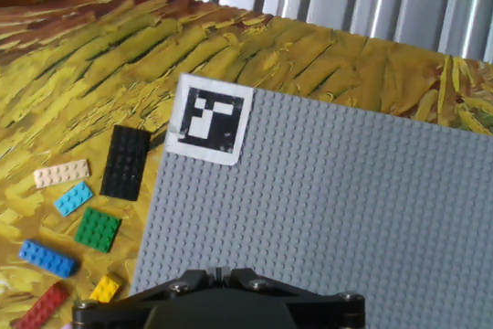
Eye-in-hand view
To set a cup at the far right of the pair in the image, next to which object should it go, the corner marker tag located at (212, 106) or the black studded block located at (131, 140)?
the corner marker tag
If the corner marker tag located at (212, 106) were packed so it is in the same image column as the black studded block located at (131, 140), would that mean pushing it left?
yes
